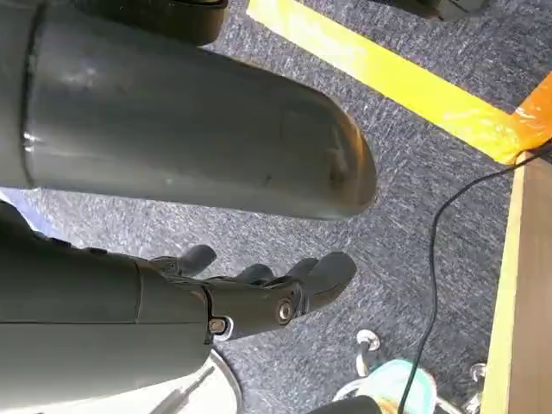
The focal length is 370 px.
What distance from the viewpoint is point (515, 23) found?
569mm

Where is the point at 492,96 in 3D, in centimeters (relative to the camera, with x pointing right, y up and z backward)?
(34.3, 17.6, -61.3)

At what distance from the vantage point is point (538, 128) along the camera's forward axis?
23.34 inches

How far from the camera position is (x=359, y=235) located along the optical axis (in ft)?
2.662

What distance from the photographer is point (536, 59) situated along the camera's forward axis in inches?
22.55

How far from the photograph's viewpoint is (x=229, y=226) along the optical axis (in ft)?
3.224

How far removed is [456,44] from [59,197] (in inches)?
52.96

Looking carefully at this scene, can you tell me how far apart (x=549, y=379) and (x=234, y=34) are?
0.771 m

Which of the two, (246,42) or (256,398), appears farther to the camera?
(256,398)

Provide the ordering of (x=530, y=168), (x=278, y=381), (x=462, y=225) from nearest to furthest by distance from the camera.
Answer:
(x=530, y=168) < (x=462, y=225) < (x=278, y=381)

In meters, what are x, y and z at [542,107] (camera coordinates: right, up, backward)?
(0.399, 0.149, -0.583)

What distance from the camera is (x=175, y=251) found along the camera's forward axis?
113.2 centimetres

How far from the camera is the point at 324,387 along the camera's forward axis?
39.99 inches

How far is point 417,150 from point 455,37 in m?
0.189

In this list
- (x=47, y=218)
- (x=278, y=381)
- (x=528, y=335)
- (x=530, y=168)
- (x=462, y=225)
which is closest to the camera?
(x=528, y=335)

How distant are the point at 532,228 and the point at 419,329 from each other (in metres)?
0.523

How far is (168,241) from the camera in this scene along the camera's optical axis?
1.129 m

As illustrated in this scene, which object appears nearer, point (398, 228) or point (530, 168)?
point (530, 168)

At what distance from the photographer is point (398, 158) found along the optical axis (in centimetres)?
71.5

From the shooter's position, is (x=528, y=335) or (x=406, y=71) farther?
(x=406, y=71)

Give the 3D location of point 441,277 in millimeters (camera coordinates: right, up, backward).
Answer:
(323, -139, -753)

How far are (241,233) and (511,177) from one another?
1.947ft

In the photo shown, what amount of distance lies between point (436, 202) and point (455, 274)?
5.89 inches
